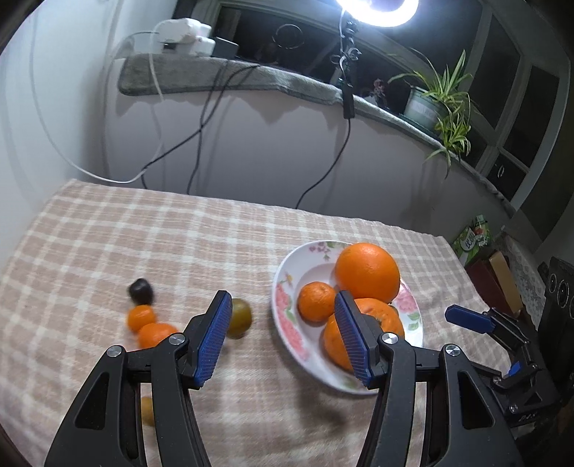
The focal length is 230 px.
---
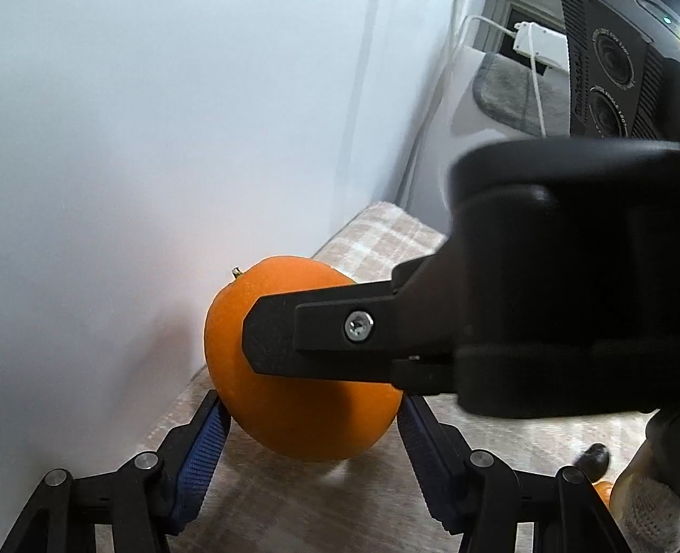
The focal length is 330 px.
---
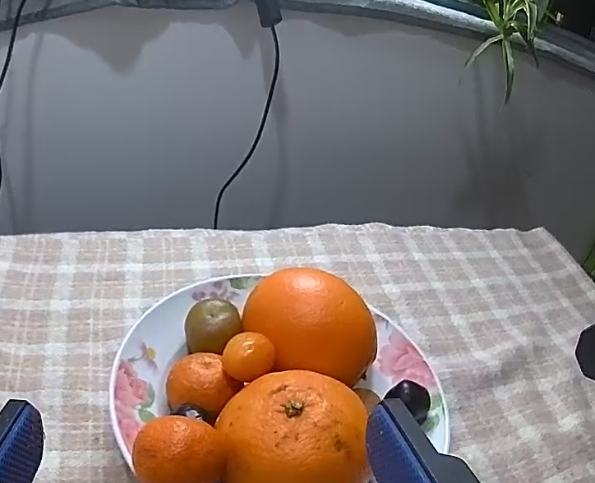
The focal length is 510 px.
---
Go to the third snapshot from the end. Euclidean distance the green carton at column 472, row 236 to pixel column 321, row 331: 0.84 m
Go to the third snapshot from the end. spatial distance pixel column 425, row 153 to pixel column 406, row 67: 0.90 m
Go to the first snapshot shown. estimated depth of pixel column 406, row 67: 0.88 m
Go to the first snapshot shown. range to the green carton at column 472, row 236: 0.66 m
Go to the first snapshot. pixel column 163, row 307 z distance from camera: 0.18 m
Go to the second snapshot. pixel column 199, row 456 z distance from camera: 0.08 m
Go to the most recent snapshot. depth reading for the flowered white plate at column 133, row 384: 0.24 m
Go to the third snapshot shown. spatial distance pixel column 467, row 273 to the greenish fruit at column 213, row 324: 0.26 m
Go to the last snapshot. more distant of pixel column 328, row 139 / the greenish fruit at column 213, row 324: pixel column 328, row 139
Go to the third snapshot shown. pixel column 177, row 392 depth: 0.23 m
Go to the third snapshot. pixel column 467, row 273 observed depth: 0.44 m
